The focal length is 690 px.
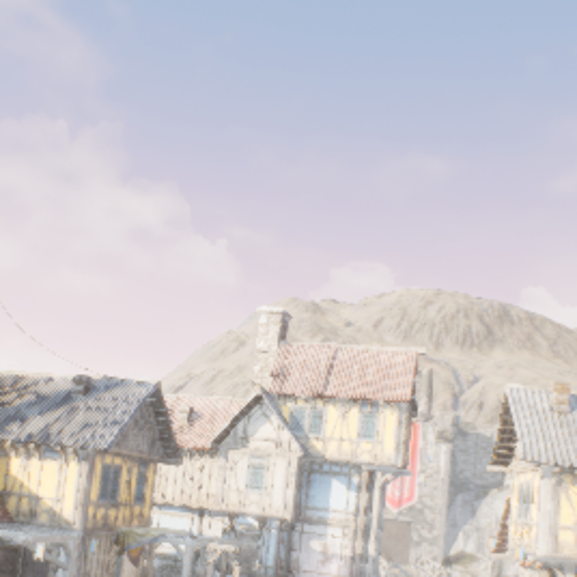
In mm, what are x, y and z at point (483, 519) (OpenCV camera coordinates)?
(18344, 22389, 64046)

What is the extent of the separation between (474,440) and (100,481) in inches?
2051

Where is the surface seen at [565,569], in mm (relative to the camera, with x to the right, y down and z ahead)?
(9332, 9676, 22838)

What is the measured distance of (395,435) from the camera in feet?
104

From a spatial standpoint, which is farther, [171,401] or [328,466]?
[171,401]

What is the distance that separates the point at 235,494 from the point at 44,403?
36.1ft

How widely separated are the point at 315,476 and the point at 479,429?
134 ft

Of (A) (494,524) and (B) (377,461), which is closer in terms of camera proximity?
(B) (377,461)

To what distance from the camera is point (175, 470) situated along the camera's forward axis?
34.7 metres

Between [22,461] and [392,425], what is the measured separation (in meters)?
16.7

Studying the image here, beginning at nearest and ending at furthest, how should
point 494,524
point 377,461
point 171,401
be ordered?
1. point 377,461
2. point 171,401
3. point 494,524

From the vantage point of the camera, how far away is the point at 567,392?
82.7 ft

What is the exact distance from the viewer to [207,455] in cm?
3424

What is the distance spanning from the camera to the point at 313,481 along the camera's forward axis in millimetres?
32363

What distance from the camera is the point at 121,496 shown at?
25.3 meters

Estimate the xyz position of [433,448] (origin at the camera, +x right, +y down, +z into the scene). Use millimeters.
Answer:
(13736, 15885, 65462)

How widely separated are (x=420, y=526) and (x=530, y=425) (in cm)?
4279

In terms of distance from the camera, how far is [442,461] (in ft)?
213

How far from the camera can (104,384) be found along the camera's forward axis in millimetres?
26712

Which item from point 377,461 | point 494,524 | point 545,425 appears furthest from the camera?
point 494,524

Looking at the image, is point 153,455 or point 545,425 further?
point 153,455

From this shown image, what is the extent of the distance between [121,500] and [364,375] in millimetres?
13814

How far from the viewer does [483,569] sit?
6061 centimetres
